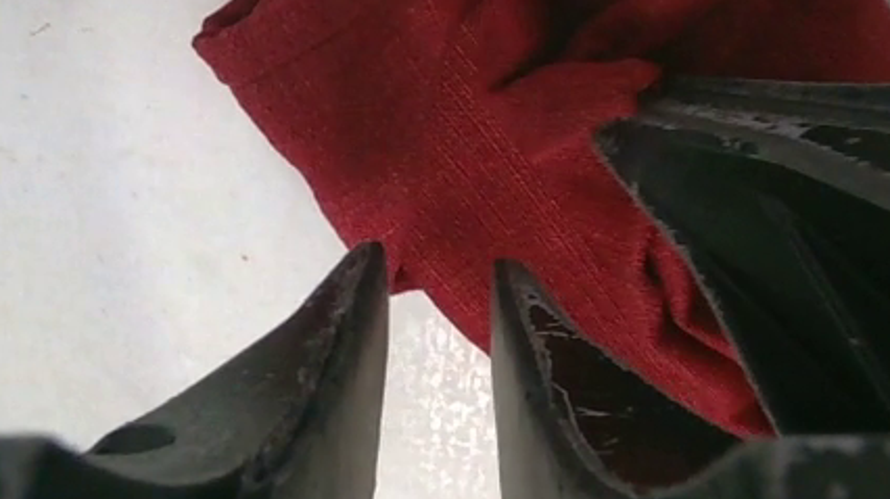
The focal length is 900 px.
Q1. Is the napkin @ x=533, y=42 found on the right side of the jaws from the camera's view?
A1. Yes.

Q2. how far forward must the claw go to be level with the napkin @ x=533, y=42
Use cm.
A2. 2.5 cm.

